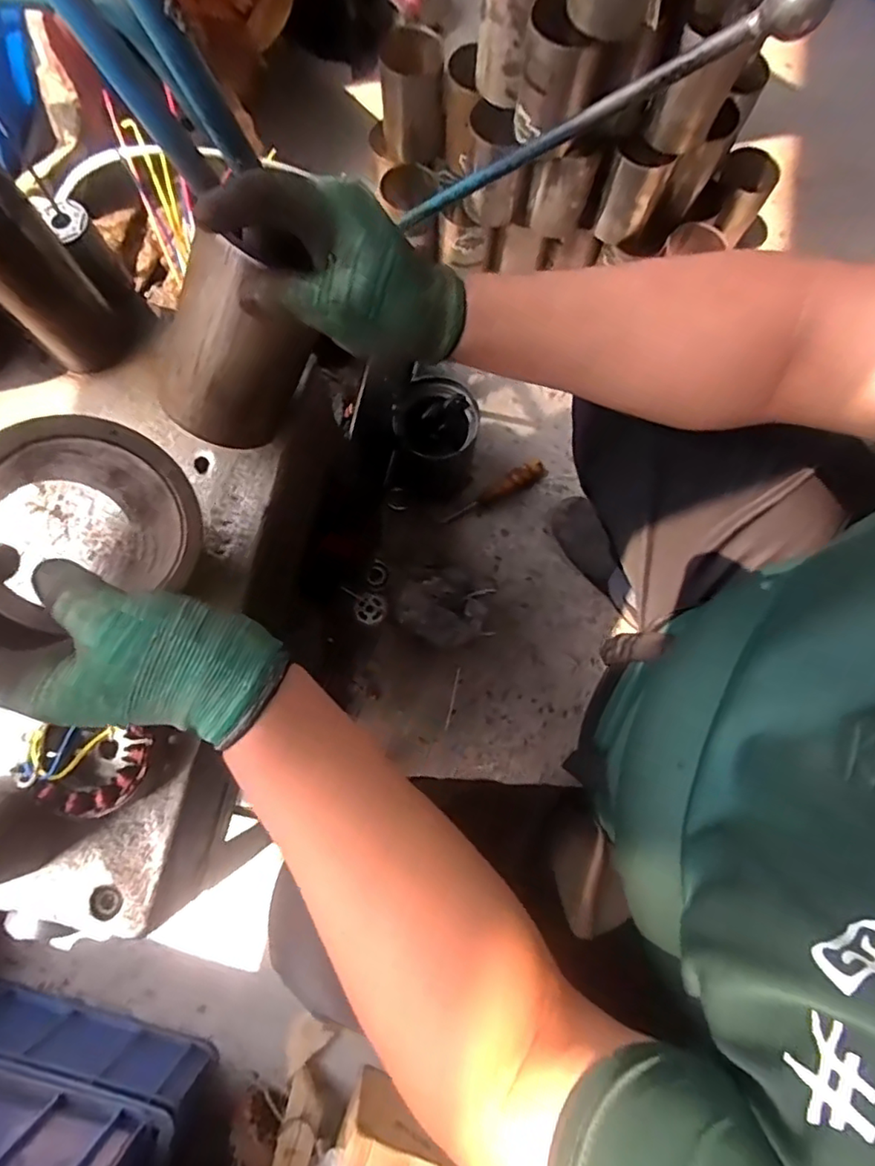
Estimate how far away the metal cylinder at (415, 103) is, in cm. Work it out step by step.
Opposite edges: (411, 24), (411, 163)
True size across the line of sight ≈ 21.0 cm
Apparent size = 163 - 24 = 139 px
Focal length ≈ 590 px
Distance = focal length * true size / apparent size = 590 * 21.0 / 139 = 89.1 cm
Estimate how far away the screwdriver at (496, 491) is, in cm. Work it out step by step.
Opposite edges: (441, 520), (545, 468)
True size across the line of sight ≈ 18.4 cm
Apparent size = sqrt((545 - 441)^2 + (520 - 468)^2) = 116 px
Distance = focal length * true size / apparent size = 590 * 18.4 / 116 = 93.6 cm
